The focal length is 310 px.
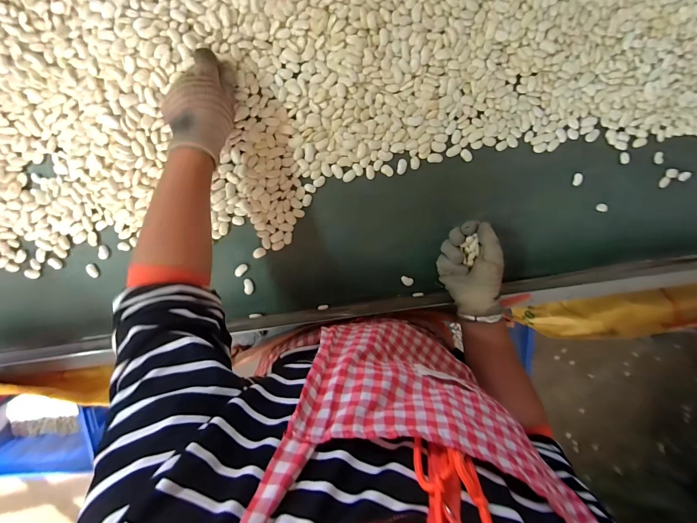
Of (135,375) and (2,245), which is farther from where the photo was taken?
(2,245)

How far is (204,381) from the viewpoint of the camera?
0.242 meters

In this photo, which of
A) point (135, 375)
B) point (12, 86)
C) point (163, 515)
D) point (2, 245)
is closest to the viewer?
point (163, 515)

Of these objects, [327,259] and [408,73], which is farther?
[327,259]

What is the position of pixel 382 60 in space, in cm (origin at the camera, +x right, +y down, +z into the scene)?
(4.7, -27.9, 43.6)

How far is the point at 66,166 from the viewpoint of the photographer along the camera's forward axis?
1.482 ft

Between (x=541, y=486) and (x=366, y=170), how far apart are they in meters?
0.407

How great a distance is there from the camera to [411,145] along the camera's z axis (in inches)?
18.32

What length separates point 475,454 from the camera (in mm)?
225

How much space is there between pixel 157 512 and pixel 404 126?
1.574 ft

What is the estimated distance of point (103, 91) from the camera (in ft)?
1.391

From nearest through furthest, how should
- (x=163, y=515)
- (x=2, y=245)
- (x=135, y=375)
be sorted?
(x=163, y=515) → (x=135, y=375) → (x=2, y=245)

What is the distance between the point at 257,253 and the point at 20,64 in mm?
386

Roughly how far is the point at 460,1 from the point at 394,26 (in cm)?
9.1

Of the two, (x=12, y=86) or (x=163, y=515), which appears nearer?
(x=163, y=515)

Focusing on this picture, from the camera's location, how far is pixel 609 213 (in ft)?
1.723

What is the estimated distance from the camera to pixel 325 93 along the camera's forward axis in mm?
447

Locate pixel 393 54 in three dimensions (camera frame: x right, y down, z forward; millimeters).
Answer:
(62, -286, 434)

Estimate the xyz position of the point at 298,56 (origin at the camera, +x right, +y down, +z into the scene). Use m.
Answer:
(-0.071, -0.290, 0.445)

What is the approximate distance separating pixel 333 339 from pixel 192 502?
17.1cm

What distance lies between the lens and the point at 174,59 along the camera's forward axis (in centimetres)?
42.2

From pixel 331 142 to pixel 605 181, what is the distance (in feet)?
1.480

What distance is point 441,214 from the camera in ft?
1.617
